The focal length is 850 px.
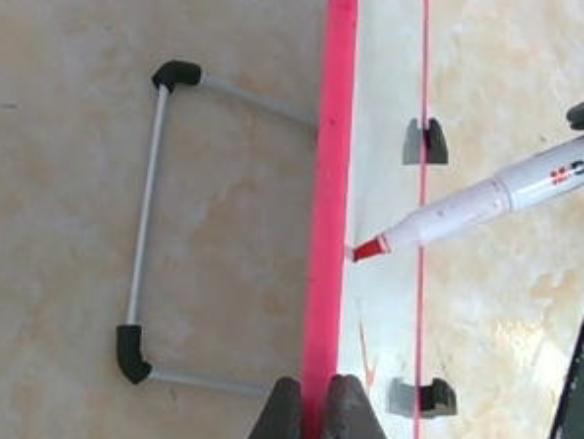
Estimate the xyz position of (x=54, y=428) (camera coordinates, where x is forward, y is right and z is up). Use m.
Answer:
(0.346, -0.098, -0.086)

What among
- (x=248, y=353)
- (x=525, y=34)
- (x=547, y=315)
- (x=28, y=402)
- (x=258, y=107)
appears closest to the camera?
(x=28, y=402)

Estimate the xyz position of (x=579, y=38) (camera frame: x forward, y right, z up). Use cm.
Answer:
(65.0, 21.8, 13.7)

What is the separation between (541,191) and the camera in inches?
7.10

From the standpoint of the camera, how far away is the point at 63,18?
0.40 meters

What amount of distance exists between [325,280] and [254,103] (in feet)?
0.98

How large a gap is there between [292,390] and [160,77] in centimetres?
30.6

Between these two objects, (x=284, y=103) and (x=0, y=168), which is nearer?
(x=0, y=168)

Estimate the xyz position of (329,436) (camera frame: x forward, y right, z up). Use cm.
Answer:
(11.4, 0.5, -3.0)

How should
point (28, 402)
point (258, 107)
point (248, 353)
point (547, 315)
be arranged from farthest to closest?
point (547, 315), point (258, 107), point (248, 353), point (28, 402)

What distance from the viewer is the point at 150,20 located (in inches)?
16.84

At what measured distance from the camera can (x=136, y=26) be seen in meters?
0.42

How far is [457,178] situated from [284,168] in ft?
0.43

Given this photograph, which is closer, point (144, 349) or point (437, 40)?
point (144, 349)

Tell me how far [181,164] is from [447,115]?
0.20m

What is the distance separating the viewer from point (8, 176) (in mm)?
365

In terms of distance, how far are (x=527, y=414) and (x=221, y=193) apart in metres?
0.24

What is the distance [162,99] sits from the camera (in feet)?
1.37

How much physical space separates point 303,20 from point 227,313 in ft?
0.59

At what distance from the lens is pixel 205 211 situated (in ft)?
1.37

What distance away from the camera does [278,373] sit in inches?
16.33

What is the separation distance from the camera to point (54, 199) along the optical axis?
37.4 cm

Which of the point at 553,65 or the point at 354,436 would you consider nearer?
the point at 354,436
